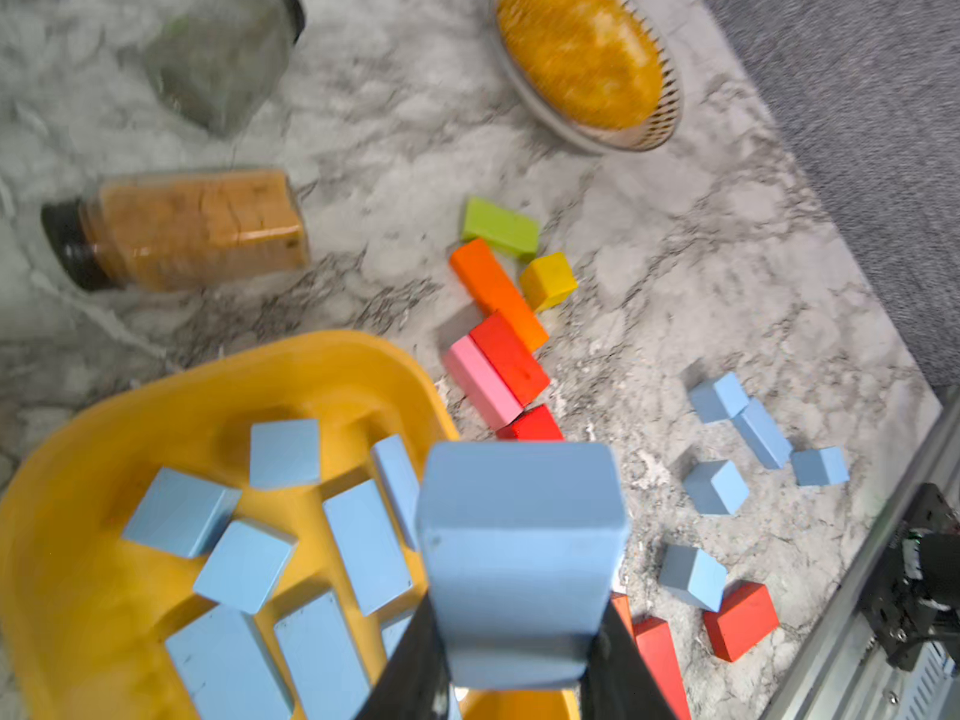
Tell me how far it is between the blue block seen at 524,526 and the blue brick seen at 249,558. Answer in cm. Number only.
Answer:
18.5
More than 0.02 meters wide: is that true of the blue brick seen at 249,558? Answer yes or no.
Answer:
yes
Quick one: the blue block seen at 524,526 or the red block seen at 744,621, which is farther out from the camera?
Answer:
red block
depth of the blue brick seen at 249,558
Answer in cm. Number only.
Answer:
18.3
